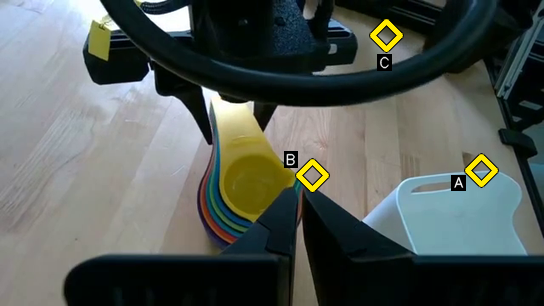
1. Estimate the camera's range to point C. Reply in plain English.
Its depth is about 47.4 centimeters.
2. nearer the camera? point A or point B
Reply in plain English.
Closer: point B
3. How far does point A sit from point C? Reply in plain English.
Roughly 26.6 centimeters in a straight line.
